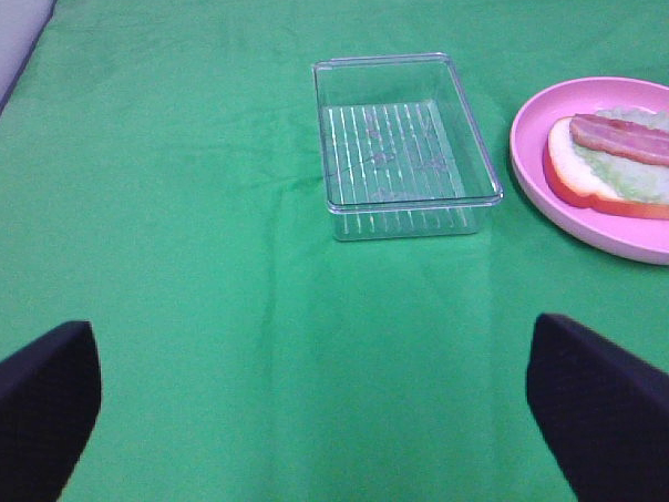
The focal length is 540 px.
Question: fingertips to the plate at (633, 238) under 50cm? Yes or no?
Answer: yes

